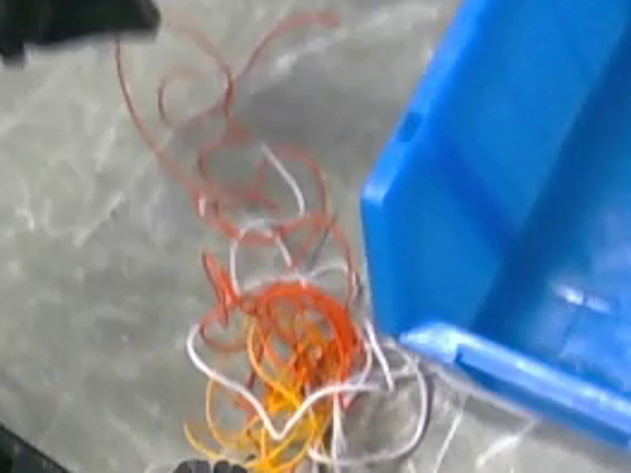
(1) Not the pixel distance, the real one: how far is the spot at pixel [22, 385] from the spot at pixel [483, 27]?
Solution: 345 mm
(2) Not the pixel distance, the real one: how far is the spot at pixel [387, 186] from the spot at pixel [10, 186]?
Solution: 364 mm
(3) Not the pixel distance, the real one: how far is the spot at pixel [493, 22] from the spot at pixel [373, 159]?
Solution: 142 mm
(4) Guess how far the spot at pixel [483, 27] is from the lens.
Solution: 367 mm
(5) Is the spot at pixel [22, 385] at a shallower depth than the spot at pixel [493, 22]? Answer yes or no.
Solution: no
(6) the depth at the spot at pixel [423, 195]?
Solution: 369 mm
